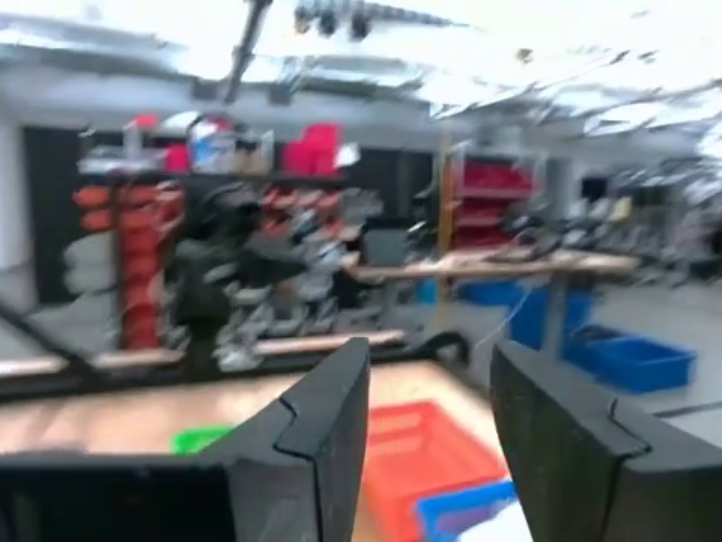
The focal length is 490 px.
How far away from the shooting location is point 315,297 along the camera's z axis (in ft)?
8.367

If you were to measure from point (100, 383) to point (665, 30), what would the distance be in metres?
4.920

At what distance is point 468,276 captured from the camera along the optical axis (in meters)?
2.713

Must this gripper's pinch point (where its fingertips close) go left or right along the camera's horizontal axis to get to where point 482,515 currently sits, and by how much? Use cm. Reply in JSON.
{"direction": "right", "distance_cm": 7.7}

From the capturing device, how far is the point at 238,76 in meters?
4.277

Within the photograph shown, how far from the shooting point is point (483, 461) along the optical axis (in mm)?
429

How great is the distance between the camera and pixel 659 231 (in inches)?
204.85

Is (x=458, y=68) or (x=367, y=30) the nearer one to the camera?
(x=367, y=30)

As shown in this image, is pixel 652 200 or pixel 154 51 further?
pixel 652 200

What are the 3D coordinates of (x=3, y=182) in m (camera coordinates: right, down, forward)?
(-2.842, -0.701, 3.959)

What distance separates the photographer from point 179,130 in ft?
10.763

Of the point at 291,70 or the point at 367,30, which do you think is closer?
the point at 367,30

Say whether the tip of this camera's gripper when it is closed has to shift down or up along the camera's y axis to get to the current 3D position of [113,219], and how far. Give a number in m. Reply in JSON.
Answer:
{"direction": "up", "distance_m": 0.290}

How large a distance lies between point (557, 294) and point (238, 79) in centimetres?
323.3

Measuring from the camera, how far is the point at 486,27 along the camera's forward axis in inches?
153.76

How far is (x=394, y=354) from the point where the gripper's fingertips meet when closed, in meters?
0.756

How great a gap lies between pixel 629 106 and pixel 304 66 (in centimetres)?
345.5

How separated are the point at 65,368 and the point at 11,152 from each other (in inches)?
164.00

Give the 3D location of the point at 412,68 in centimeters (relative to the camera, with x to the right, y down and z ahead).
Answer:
(46.9, -181.2, 435.9)

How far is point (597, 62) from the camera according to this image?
4.379 metres

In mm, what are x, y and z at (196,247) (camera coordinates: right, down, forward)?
(-198, -28, 594)

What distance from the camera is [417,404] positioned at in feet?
1.736

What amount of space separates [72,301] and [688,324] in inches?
197.66

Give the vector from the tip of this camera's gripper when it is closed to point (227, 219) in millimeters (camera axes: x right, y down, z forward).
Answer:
(-177, -83, 497)

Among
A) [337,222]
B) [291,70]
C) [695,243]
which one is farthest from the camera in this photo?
[695,243]

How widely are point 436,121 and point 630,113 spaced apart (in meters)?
2.118

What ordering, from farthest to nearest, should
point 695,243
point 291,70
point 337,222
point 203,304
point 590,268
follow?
point 695,243, point 291,70, point 590,268, point 337,222, point 203,304
